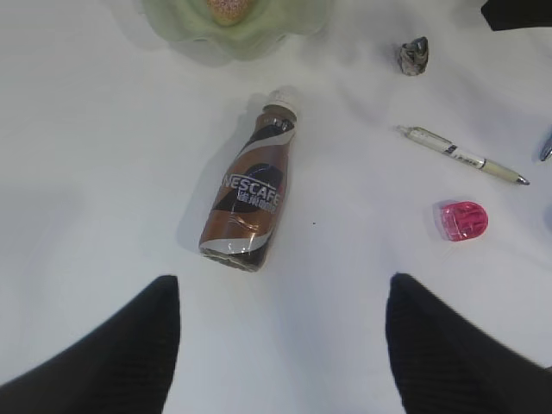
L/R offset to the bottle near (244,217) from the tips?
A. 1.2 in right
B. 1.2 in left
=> B. 1.2 in left
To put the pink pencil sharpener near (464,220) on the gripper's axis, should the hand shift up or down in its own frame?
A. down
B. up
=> A. down
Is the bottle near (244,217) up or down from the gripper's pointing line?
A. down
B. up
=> A. down
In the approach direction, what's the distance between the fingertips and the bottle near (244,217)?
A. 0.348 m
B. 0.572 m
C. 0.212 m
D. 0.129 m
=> C. 0.212 m
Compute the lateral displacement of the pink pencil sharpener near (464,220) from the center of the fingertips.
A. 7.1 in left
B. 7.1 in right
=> B. 7.1 in right
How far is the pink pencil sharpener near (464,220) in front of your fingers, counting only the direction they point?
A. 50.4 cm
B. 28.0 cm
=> B. 28.0 cm
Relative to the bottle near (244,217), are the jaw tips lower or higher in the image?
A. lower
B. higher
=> A. lower
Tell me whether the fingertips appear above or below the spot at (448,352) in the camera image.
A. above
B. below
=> A. above
